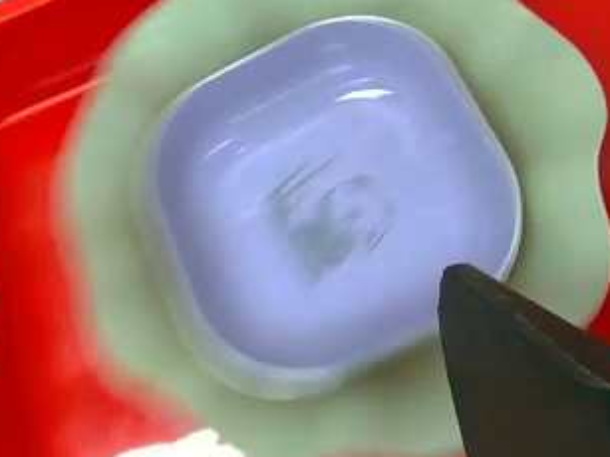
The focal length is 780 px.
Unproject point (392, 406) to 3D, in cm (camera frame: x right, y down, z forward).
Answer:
(3.3, 6.8, 30.6)

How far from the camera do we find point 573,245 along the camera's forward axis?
0.986ft

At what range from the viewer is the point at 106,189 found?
0.34 metres

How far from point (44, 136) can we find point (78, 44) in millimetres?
61

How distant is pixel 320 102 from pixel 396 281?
89 millimetres

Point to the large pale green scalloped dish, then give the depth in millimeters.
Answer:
(523,68), 314 millimeters

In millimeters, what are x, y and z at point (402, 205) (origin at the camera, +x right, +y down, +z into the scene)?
(42, -10, 343)

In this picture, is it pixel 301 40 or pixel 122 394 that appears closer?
pixel 301 40

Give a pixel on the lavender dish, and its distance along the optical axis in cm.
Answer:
[334, 209], 35.3 cm

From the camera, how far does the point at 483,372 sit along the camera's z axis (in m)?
0.13

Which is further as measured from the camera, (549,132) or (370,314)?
(370,314)

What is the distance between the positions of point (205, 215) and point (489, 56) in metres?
0.14

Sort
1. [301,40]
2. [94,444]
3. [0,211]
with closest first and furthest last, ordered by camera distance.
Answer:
[301,40], [94,444], [0,211]

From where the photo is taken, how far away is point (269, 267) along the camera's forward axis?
13.92 inches

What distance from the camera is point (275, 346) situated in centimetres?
33.1

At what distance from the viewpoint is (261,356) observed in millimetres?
325

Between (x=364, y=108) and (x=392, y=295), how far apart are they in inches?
3.35

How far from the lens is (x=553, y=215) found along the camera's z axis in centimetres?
30.5

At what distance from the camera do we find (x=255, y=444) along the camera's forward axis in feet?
1.01
